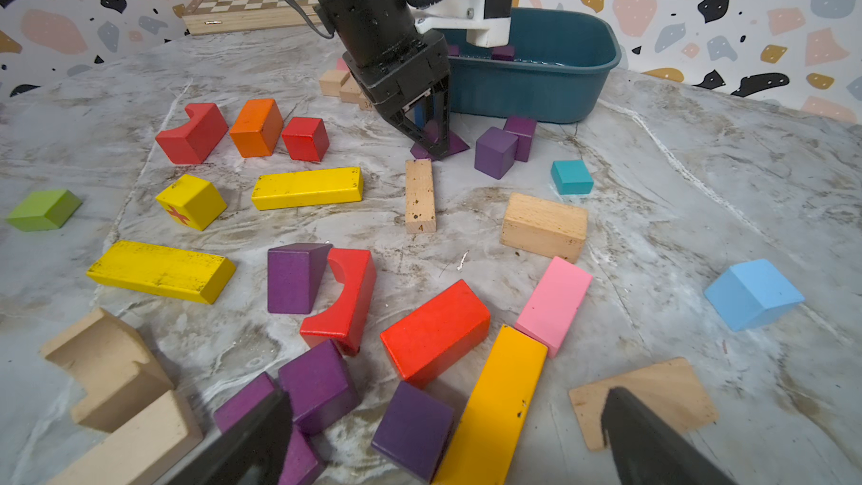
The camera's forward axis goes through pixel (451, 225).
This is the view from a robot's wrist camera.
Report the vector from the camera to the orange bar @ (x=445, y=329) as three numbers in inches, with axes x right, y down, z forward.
(-0.1, 2.2, 7.1)

